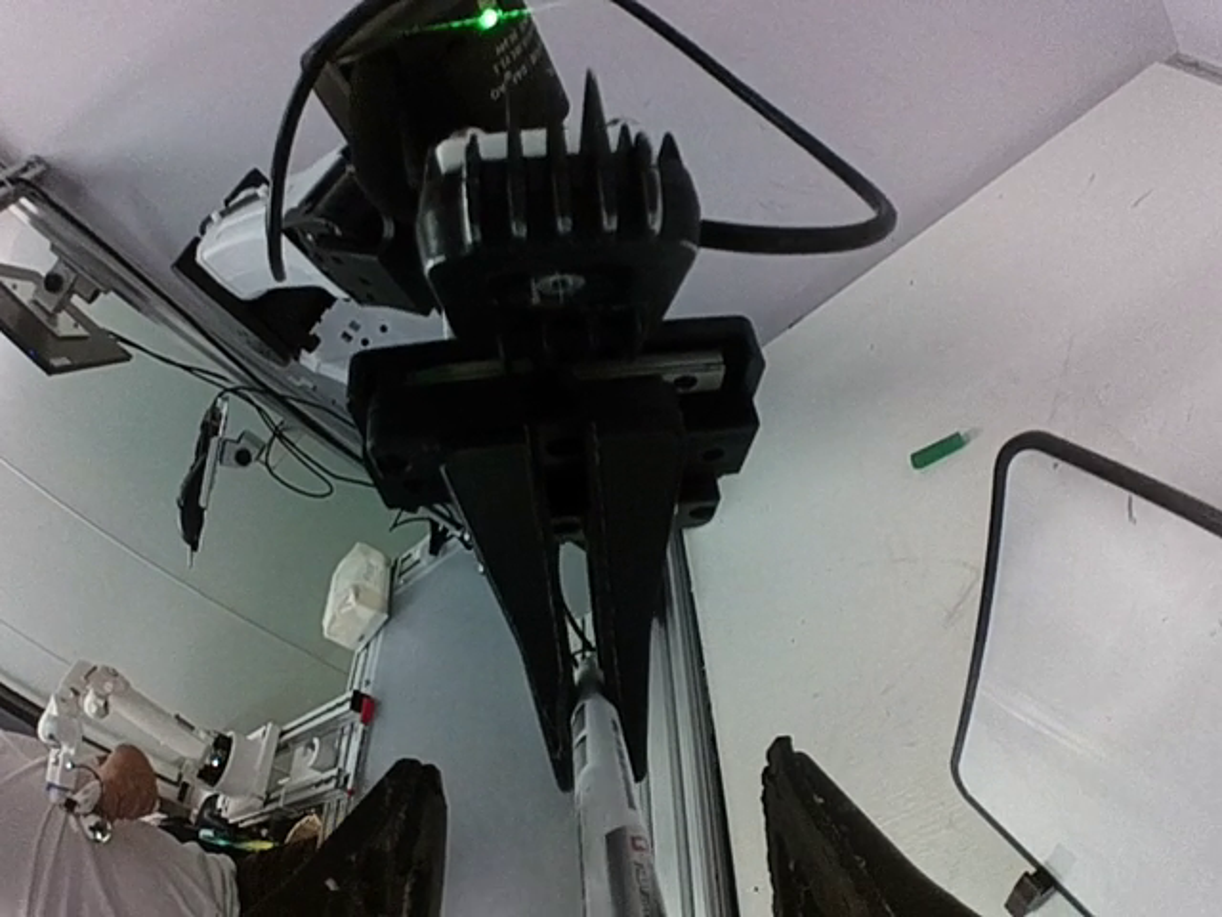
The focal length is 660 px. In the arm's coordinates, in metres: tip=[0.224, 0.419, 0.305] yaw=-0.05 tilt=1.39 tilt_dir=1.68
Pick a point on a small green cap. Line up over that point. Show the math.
Small green cap: at (938, 451)
Where the gripper would land: (612, 790)
Gap right in the picture: about 0.070 m
Gap up in the picture: about 0.296 m
Picture right, in the arm's axes = (cos(yaw), sin(yaw)) = (cos(-0.05), sin(-0.05)) = (0.999, -0.050)
Picture up, in the arm's axes = (-sin(yaw), cos(yaw)) = (0.050, 0.999)
Move = gap right * picture right + gap up * picture up = 0.070 * (0.999, -0.050) + 0.296 * (0.050, 0.999) = (0.085, 0.292) m
Goal = tip + move = (0.224, 0.419) + (0.085, 0.292) = (0.309, 0.711) m
Distance to move = sqrt(0.085^2 + 0.292^2) = 0.304 m
Lined up already (within 0.02 m)? 0.304 >= 0.02, so no
